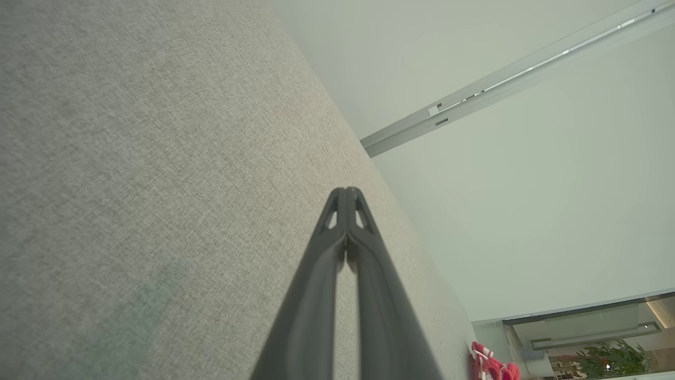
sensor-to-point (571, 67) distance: 56.7 cm.
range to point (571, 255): 84.6 cm.
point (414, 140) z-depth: 75.8 cm.
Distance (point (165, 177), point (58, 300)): 7.3 cm.
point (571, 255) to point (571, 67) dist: 63.9 cm.
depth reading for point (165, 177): 14.8 cm.
